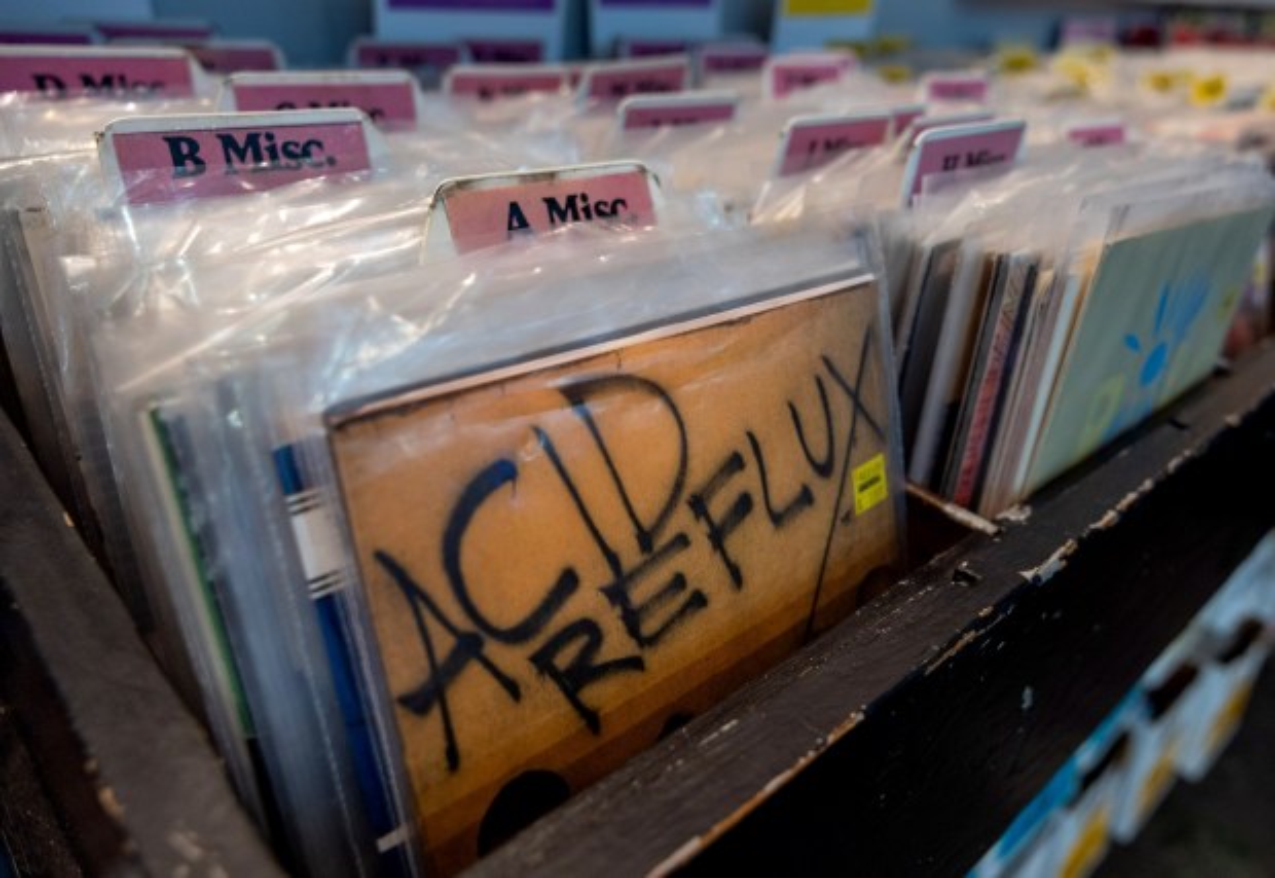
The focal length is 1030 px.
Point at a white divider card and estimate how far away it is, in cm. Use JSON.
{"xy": [233, 153], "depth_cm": 35.6}
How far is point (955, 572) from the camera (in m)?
0.34
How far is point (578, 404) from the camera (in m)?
0.30
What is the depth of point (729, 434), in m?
0.33
